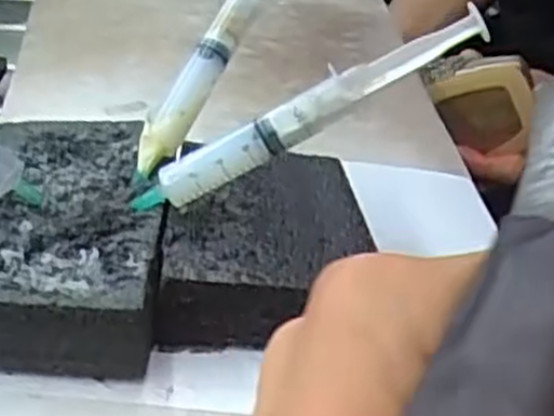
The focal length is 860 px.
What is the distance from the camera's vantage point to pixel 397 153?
458 mm

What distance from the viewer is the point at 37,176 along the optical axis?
1.174 ft

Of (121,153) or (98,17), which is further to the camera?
(98,17)

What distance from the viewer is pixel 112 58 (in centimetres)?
51.8

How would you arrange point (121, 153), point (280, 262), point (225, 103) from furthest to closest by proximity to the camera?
point (225, 103) → point (121, 153) → point (280, 262)

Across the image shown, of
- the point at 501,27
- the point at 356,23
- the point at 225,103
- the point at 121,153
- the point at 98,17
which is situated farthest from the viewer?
the point at 501,27

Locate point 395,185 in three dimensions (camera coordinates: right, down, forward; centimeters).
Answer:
(6.2, -1.2, 45.6)

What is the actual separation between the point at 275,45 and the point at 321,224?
23.8 centimetres

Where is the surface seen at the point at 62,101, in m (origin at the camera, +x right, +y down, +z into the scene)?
(-0.121, -0.060, 0.476)

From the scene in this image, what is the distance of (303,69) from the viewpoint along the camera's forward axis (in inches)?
21.45

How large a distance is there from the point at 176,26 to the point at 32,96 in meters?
0.125

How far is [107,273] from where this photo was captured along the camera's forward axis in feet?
1.025

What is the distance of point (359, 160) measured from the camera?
45.0 cm

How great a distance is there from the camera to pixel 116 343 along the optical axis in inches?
11.65

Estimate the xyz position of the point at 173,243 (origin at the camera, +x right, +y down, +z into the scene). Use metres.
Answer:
(-0.039, 0.013, 0.324)

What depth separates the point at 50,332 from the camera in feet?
0.964

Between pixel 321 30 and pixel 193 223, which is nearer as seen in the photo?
pixel 193 223

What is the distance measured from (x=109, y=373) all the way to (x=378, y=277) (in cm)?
17.9

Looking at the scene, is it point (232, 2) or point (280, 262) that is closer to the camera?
point (280, 262)

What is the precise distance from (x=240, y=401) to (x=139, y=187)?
9.7cm

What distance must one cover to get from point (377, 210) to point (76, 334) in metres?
0.209

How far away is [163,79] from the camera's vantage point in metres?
0.500
